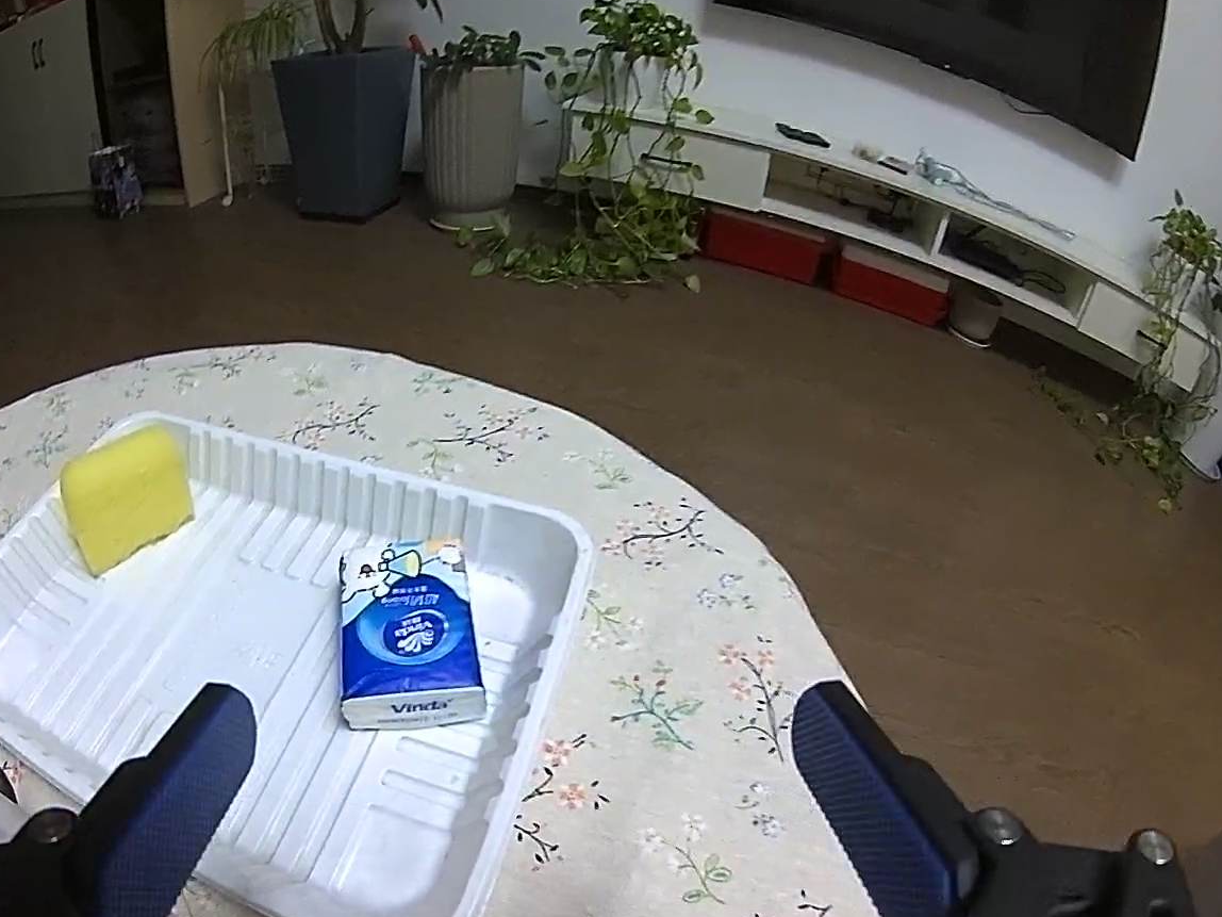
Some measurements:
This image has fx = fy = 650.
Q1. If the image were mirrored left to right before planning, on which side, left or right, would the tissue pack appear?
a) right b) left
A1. a) right

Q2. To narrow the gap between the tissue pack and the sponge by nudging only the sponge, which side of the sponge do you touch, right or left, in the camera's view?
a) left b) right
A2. a) left

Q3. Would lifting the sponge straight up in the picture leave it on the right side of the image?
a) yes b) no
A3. b) no

